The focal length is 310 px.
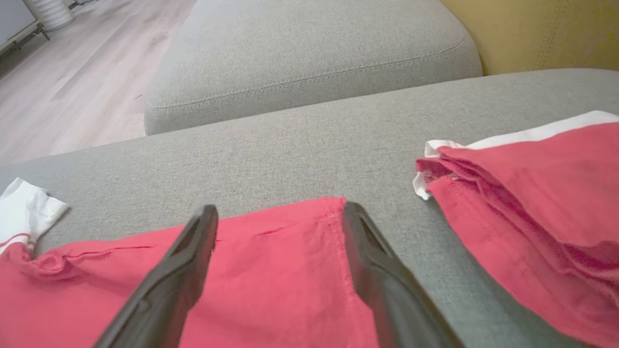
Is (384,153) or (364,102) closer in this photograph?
(384,153)

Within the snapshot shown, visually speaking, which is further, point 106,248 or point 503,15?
point 503,15

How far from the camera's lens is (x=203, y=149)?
12.00 inches

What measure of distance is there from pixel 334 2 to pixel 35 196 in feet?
1.767

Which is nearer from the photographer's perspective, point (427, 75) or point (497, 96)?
point (497, 96)

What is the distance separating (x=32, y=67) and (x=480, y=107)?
2.662 m

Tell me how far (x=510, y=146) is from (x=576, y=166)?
41 mm

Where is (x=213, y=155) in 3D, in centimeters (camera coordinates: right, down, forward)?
(-9.3, -1.8, 29.0)

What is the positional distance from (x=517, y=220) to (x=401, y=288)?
0.112 metres

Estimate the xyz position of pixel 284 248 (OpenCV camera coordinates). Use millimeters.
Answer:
(-16, 47, 192)

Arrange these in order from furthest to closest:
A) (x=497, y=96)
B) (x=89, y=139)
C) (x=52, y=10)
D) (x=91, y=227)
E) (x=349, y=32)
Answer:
1. (x=52, y=10)
2. (x=89, y=139)
3. (x=349, y=32)
4. (x=497, y=96)
5. (x=91, y=227)

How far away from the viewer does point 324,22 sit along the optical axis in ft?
1.686

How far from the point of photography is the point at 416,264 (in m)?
0.185

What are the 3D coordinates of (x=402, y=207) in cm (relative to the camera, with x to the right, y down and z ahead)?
(6.2, 2.3, 21.5)

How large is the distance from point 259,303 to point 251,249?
36mm

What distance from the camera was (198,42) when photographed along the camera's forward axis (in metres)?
0.562

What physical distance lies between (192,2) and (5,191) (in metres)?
2.281

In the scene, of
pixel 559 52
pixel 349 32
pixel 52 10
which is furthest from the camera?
pixel 52 10

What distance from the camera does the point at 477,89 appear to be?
32.8 centimetres

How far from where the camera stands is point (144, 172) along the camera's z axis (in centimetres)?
28.8

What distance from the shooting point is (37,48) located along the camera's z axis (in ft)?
7.244

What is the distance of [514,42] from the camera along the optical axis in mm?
443

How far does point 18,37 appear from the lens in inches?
79.84
